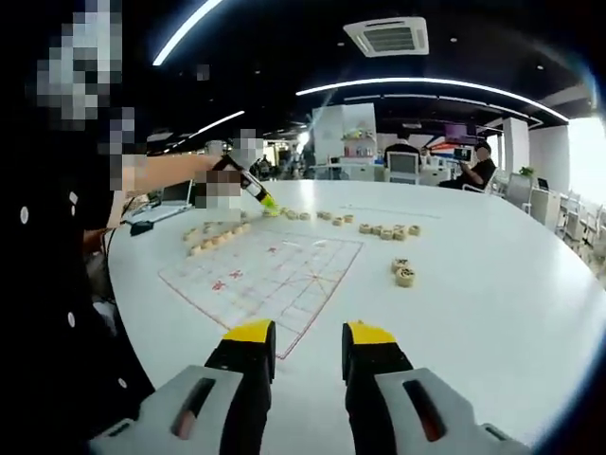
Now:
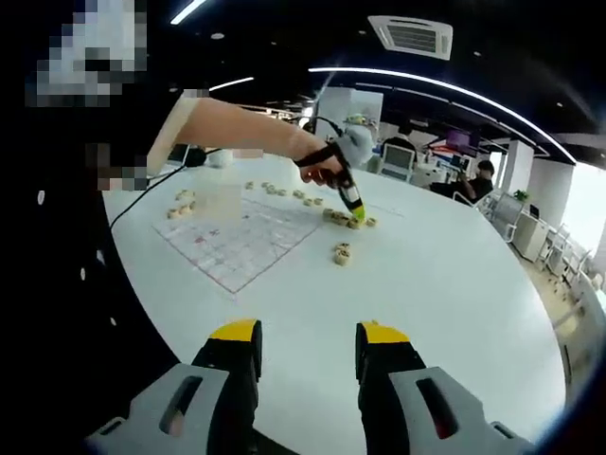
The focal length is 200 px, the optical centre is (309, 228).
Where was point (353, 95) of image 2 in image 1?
[345, 111]
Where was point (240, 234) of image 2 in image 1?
[271, 272]
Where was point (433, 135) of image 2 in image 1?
[428, 135]
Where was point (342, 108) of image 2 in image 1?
[337, 126]
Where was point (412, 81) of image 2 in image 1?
[398, 85]
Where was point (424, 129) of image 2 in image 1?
[419, 131]
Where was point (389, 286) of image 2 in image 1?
[466, 297]
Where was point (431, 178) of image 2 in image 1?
[438, 178]
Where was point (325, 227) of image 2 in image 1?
[369, 246]
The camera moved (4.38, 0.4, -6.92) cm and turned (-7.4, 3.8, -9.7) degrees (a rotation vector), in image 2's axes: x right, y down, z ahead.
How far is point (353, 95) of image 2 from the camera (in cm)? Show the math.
Same point in image 1: (345, 111)
Lens distortion: too large to triangulate
Depth by eye ≈ 364.0 cm
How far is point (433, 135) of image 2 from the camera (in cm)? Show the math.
Same point in image 1: (428, 135)
Lens distortion: too large to triangulate
Depth by eye ≈ 450.2 cm
